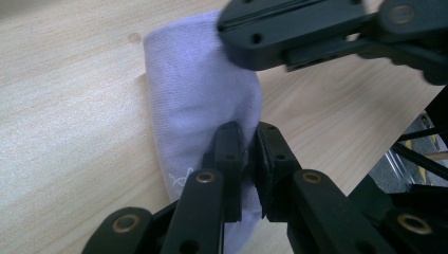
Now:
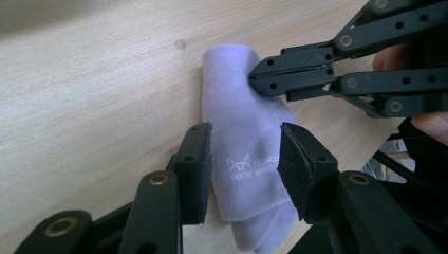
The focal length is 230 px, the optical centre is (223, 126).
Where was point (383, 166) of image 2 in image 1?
[421, 169]
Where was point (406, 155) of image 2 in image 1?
[447, 154]
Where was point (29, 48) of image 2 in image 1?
out of view
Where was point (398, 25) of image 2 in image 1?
moved
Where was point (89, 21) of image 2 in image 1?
[26, 19]
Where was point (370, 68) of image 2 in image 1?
hidden
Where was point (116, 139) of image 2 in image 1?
[59, 143]
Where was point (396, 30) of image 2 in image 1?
moved
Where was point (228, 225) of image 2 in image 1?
hidden
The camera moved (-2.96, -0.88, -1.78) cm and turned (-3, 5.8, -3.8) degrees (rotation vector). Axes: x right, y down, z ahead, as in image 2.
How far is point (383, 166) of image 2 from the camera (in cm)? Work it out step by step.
In image 1: (421, 169)
Lens distortion: small
Corrected for the turn = (421, 169) rotated by (3, -5.8, 3.8) degrees = (380, 165)
Disparity in x = 380 - 383 = -3 px, too small to triangulate
Depth by eye ≈ 133.5 cm
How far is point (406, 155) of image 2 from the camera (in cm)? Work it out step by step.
In image 1: (447, 154)
Lens distortion: small
Corrected for the turn = (447, 154) rotated by (3, -5.8, 3.8) degrees = (403, 153)
Disparity in x = 403 - 406 = -3 px, too small to triangulate
Depth by eye ≈ 125.6 cm
